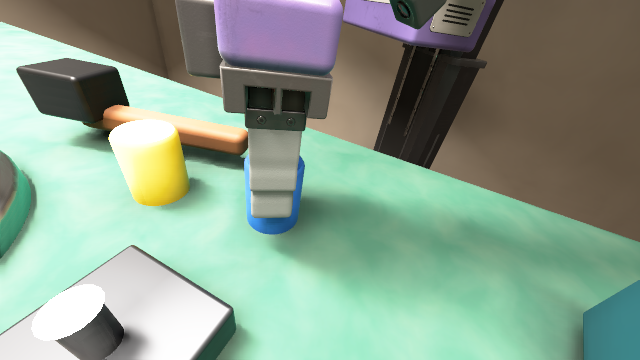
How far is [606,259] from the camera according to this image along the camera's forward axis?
237 mm

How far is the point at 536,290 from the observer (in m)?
0.196

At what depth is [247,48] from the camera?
0.313 ft

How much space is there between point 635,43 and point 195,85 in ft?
9.527

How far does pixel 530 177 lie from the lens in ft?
4.930

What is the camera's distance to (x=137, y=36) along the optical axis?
2.067 metres

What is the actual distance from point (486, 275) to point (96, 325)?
0.820 ft

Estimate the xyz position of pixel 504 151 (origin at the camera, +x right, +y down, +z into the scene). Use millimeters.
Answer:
(1138, -176, 1493)

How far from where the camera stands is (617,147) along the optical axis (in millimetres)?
1263

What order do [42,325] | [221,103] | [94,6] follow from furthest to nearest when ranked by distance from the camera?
[94,6] → [221,103] → [42,325]

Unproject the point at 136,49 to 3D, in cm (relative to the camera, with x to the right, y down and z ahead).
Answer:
(-158.8, -112.9, 209.6)

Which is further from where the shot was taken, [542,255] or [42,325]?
[542,255]

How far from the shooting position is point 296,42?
0.097 meters

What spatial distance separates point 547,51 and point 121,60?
293.0 centimetres

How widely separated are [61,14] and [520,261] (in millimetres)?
2658

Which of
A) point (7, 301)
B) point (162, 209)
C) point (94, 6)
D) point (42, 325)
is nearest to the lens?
point (42, 325)

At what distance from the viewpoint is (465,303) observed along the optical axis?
178 millimetres

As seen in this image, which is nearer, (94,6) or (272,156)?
(272,156)

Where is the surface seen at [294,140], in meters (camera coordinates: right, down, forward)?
(-0.014, -0.022, 0.136)

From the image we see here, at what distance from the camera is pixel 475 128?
149.9 centimetres

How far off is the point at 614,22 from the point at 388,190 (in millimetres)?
1615

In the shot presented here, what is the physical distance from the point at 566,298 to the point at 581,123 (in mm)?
1650

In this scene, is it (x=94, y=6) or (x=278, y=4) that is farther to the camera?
(x=94, y=6)
